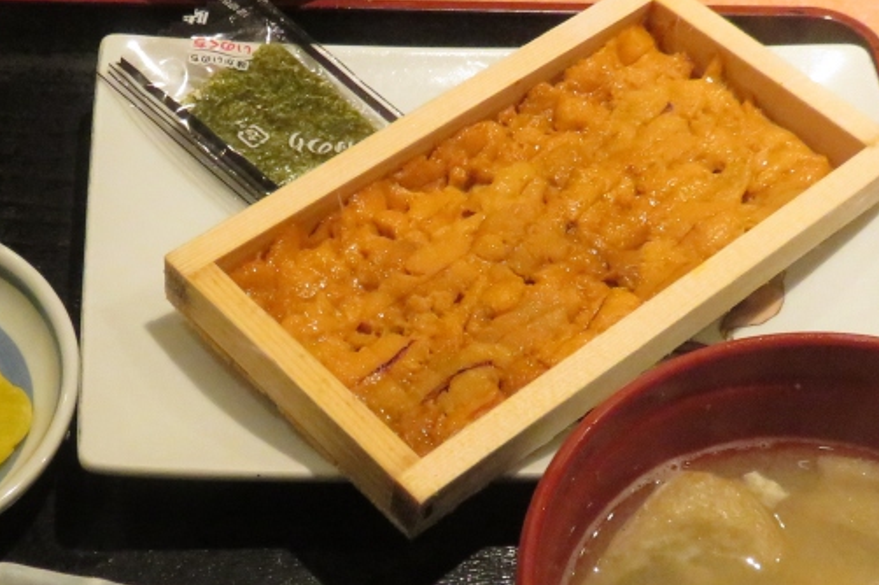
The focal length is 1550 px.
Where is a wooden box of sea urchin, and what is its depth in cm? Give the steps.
Location: (594, 358)
Endpoints: (258, 386), (843, 102)
Size in the image = √((843 - 258)² + (386 - 102)²) = 650 px
Actual size ≈ 14.8 cm
Distance from the camera = focal length · actual size / size in the image = 1550 · 14.8 / 650 = 35.3 cm
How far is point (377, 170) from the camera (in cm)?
37.7
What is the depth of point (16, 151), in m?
0.40
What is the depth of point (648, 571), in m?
0.31
